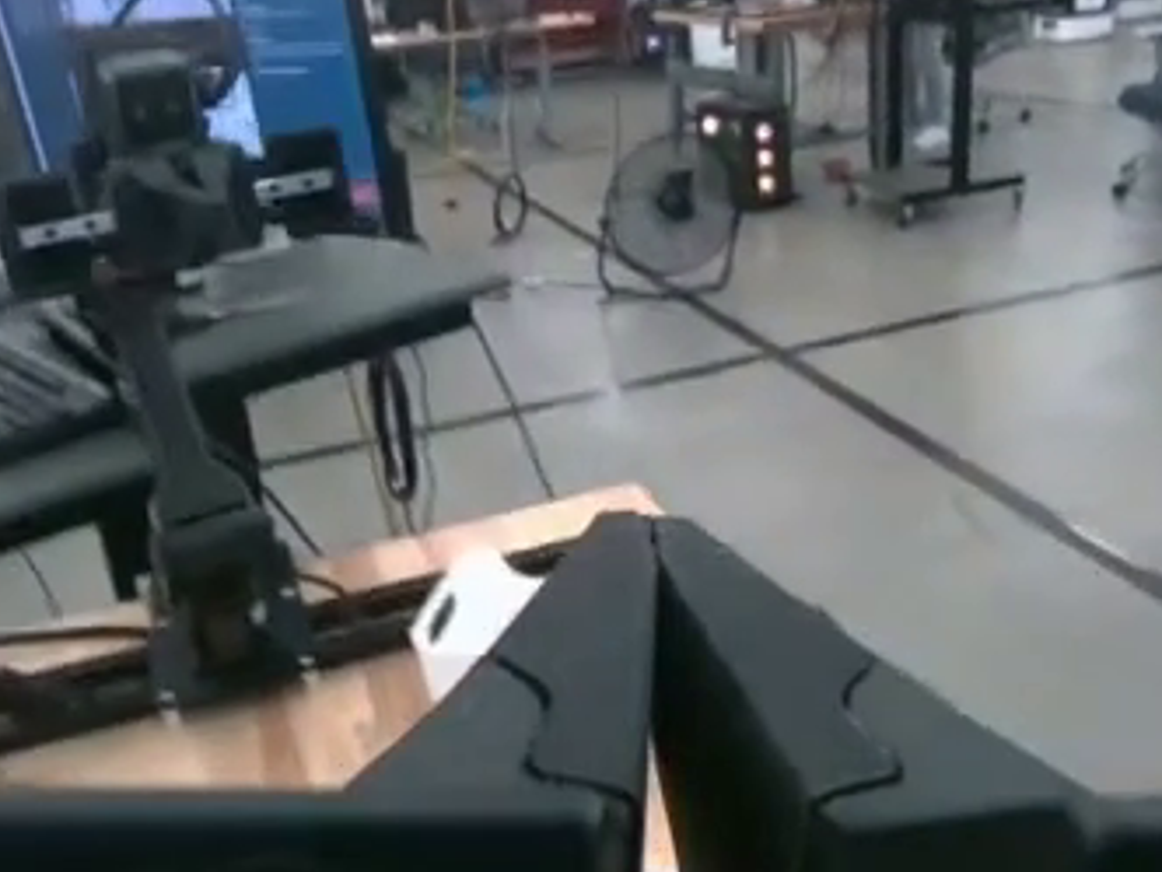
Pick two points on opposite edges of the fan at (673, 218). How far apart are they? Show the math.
Physical size ≈ 56.0 cm
Endpoints: (603, 218), (740, 218)
Size in pixels = 740 - 603 = 137 px
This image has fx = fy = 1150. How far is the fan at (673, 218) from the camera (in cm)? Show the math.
Distance from the camera = focal length · physical size / size in pixels = 1150 · 56.0 / 137 = 470.1 cm
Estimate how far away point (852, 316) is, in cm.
404.6
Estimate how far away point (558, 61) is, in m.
5.361
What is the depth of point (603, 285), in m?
4.600
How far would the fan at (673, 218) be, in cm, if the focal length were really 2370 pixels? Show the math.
Distance from the camera = focal length · physical size / size in pixels = 2370 · 56.0 / 137 = 968.8 cm
